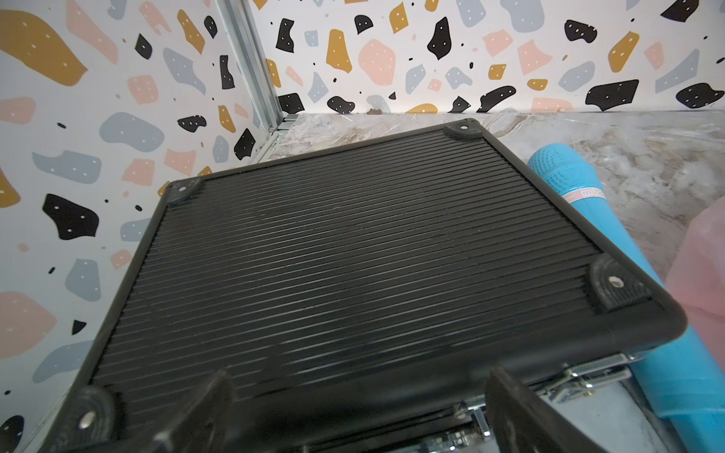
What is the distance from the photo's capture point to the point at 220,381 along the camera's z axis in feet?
0.289

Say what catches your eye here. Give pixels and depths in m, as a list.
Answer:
- ribbed black case [353, 255]: 0.152 m
- blue microphone [580, 188]: 0.199 m

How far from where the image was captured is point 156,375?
11.9 cm

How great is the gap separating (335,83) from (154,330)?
0.402 meters

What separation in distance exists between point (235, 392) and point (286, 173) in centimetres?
15.2

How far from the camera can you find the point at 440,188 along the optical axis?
0.181 m

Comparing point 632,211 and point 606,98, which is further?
point 606,98

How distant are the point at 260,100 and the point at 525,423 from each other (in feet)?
1.641

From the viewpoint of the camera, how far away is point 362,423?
0.329 ft

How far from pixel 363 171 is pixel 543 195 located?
0.127 meters

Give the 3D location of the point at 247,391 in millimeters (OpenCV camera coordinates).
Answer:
(-49, 64, 111)

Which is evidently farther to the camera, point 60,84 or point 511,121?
point 511,121

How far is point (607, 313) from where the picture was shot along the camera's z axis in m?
0.115

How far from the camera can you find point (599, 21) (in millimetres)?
308

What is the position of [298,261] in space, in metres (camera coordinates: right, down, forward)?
(-0.036, 0.015, 0.153)

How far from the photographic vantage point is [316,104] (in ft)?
1.458

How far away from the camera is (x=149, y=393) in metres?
0.114

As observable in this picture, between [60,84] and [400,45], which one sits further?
[400,45]
